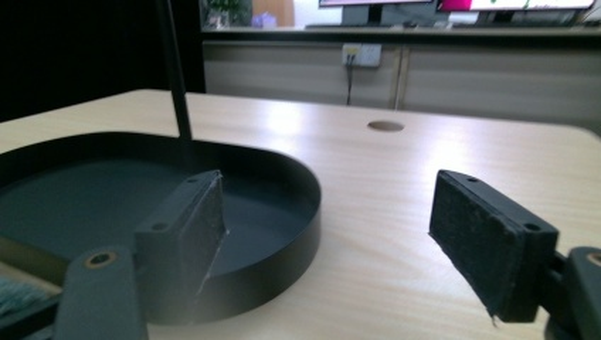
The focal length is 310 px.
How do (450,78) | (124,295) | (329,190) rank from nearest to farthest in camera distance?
(124,295)
(329,190)
(450,78)

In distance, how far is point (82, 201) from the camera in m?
0.255

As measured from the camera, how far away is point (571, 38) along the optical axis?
41.75 inches

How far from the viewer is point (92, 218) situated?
9.13 inches

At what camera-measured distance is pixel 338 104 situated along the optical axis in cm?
153.6

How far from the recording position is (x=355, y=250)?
0.203 m

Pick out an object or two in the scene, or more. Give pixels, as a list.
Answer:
- tray (284, 234)

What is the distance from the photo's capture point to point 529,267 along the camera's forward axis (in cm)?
6.6

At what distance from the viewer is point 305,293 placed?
0.561 feet

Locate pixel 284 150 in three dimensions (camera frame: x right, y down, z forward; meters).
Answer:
(-0.018, -0.022, 0.360)

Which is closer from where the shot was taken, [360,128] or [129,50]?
[360,128]

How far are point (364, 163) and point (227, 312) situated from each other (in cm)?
21.4

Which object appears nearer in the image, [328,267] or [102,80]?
[328,267]

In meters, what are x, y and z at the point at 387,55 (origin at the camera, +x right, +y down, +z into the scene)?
(0.387, -0.502, 1.356)

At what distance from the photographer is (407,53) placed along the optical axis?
1.315 m

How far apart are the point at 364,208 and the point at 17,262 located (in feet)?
0.752

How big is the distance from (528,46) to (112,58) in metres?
1.546

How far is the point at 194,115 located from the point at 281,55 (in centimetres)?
114.3
